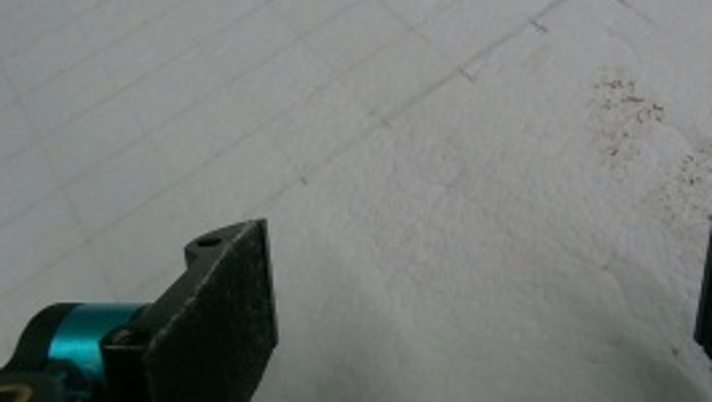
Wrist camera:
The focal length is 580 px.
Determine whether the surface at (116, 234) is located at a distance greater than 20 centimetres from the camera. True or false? False.
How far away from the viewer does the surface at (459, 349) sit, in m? 0.109 metres, roughly.
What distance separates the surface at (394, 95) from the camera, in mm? About 145 millimetres.
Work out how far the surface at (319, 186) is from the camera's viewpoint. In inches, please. Roughly 5.4 inches from the viewpoint.
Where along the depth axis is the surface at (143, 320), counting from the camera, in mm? 69 millimetres.
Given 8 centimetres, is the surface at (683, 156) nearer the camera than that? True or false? False.
